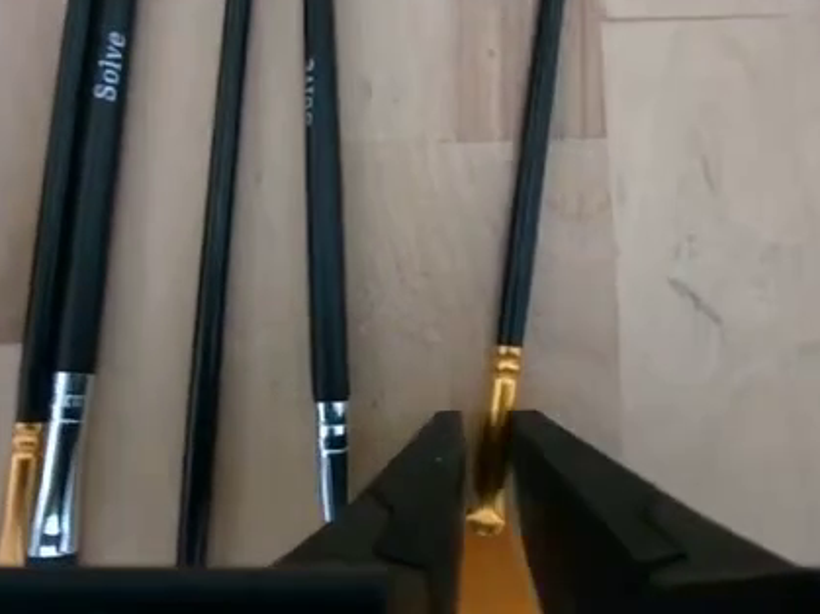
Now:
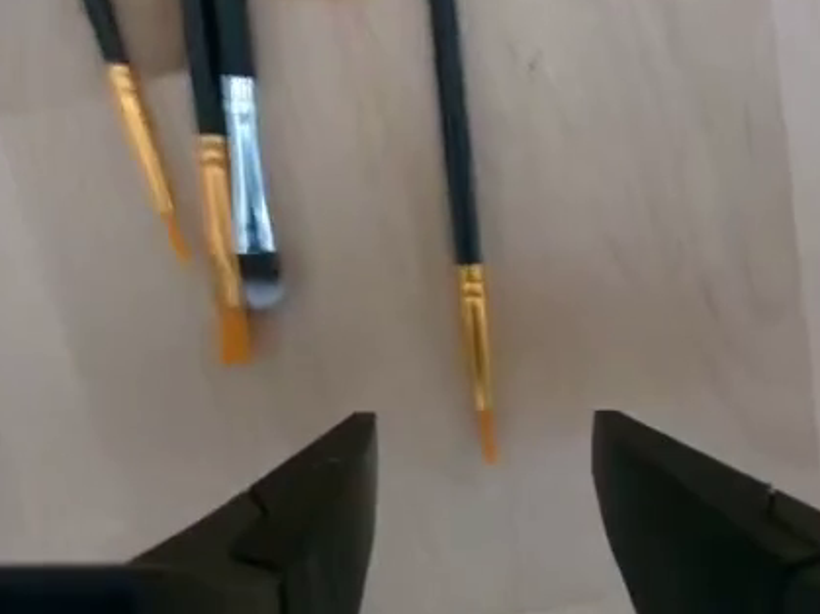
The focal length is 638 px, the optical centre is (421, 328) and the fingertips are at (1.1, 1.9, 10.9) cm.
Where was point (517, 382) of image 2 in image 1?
out of view
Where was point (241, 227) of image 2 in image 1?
[36, 529]
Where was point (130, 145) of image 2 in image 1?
out of view
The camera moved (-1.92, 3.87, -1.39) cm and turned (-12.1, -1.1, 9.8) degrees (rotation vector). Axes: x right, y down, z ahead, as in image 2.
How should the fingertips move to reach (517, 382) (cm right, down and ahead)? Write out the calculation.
Match in image 1: out of view, so can't triangulate
Depth ≈ 12.6 cm
Right of the camera = (x − centre x) × depth / focal length = (517 − 421) × 12.6 / 638 = 1.9 cm
Down from the camera = (y − centre y) × depth / focal length = (382 − 328) × 12.6 / 638 = 1.1 cm
Offset = (right, down, depth) − fingertips = (1.9, 1.1, 12.6) − (1.1, 1.9, 10.9) = (0.8, -0.8, 1.7) cm
Is that point where the fingertips would close? no
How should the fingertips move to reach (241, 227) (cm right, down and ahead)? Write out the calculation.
Match in image 1: (36, 529)
Lens distortion: small
Without the rotation = (36, 529) rotated by (12.1, 1.1, -9.8) degrees = (98, 444)
Disparity in y = 444 − 227 = 217 px
Pixels from centre = 444 − 328 = 116 px
Depth = (focal length × move down − pixels from centre × move ahead) / disparity = (638 × 3.87 − 116 × (-1.39)) / 217 = (2469.06 − (-161.24)) / 217 = 2630.3 / 217 = 12.1 cm
Right of the camera = (x − centre x) × depth / focal length = (241 − 421) × 12.1 / 638 = -3.4 cm
Down from the camera = (y − centre y) × depth / focal length = (227 − 328) × 12.1 / 638 = -1.9 cm
Offset = (right, down, depth) − fingertips = (-3.4, -1.9, 12.1) − (1.1, 1.9, 10.9) = (-4.5, -3.8, 1.2) cm
Is that point where the fingertips would close? no
